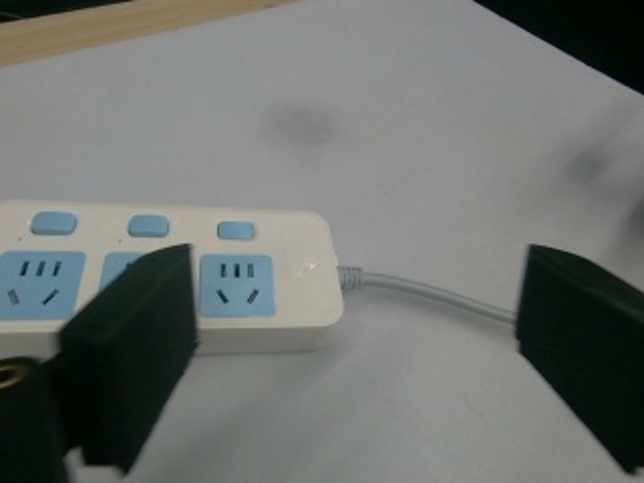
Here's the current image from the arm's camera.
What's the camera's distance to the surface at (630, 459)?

6.8 centimeters.

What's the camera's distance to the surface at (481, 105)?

40.9 centimeters.

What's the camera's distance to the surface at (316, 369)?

21.6 centimeters.

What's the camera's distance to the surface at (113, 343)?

6.3 centimeters.

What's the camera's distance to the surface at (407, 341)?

23.7 centimeters.

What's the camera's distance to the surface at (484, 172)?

34.6 centimeters.

